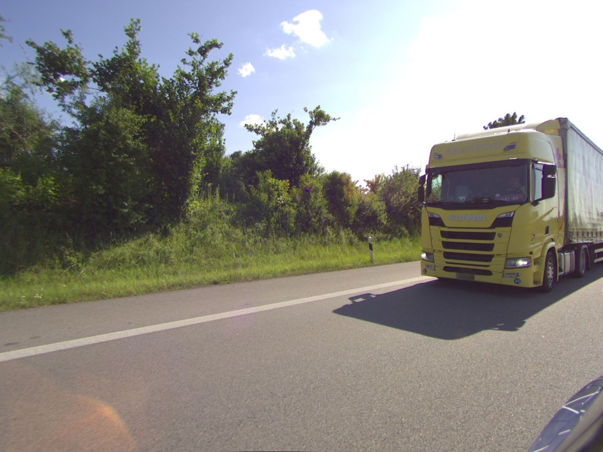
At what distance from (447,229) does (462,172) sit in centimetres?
227

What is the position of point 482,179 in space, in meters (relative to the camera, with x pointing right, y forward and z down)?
(4.93, 10.66, -1.24)

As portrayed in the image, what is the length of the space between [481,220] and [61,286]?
9.06 meters

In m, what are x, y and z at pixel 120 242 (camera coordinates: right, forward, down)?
(-5.61, 11.20, 0.47)

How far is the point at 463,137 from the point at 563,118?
2.23 metres

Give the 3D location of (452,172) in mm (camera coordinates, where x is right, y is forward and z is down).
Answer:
(4011, 10353, -1383)

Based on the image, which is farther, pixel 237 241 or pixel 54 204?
pixel 237 241

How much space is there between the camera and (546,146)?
8698 millimetres

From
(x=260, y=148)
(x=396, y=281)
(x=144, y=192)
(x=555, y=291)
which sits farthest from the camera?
(x=260, y=148)

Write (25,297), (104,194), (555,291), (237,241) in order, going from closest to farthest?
1. (25,297)
2. (555,291)
3. (104,194)
4. (237,241)

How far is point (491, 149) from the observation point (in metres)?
8.64

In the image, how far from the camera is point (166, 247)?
1176cm

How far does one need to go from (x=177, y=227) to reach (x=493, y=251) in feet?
32.2

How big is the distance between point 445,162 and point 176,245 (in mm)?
8467

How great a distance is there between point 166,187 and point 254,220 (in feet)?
13.5

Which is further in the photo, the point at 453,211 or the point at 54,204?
the point at 54,204

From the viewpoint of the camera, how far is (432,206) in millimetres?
9544

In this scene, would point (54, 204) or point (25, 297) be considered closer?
point (25, 297)

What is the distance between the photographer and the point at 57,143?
10410 millimetres

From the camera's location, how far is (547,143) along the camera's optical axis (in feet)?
28.6

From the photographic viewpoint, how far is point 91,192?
10044 millimetres

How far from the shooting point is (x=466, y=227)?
29.2 feet

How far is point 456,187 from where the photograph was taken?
10.4 metres
